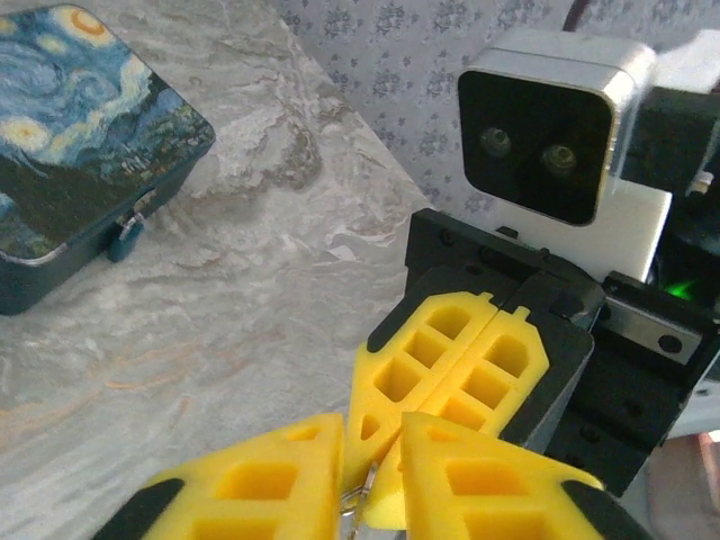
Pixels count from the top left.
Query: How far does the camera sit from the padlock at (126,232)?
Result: approximately 29.3 centimetres
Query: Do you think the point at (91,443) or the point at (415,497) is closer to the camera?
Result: the point at (415,497)
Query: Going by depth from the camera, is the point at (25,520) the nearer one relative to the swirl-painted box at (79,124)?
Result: yes
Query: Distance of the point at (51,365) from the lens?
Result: approximately 26.2 centimetres
